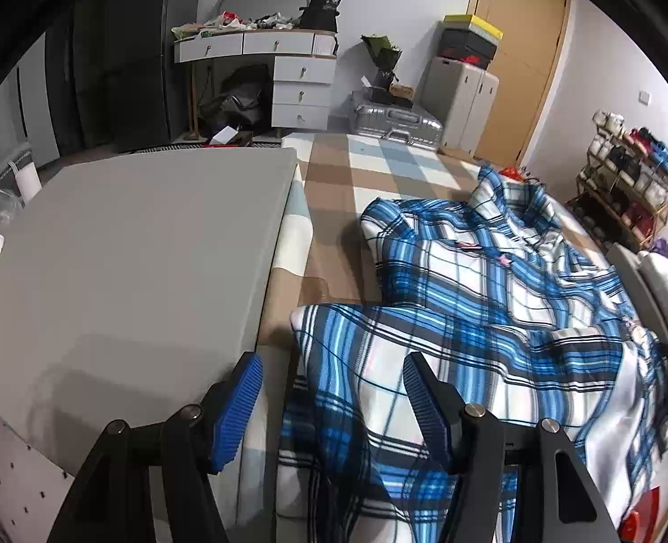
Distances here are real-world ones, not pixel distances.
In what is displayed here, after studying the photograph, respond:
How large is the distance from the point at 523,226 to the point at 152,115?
1.866 m

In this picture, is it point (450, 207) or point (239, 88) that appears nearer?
point (450, 207)

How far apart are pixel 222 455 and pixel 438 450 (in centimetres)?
6.6

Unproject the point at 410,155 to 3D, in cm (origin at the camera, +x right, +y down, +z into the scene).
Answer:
(13.9, -21.4, 45.9)

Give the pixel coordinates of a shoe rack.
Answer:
[627, 184]

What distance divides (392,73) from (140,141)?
165.5cm

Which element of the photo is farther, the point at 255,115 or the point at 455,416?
the point at 255,115

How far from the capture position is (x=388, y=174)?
373 millimetres

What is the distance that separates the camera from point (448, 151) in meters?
1.358

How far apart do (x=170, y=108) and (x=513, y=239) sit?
1.789 metres

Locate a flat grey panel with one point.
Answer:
(144,251)

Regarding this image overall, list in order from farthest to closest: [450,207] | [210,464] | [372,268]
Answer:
[450,207], [372,268], [210,464]

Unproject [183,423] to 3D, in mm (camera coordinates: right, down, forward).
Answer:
(-45, 45, 64)

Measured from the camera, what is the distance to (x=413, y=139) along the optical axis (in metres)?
1.234

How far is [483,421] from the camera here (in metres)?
0.064

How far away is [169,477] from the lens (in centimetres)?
4.4

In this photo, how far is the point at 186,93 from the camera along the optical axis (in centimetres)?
126.8

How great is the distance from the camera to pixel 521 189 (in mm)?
333

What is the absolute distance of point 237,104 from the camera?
52.79 inches
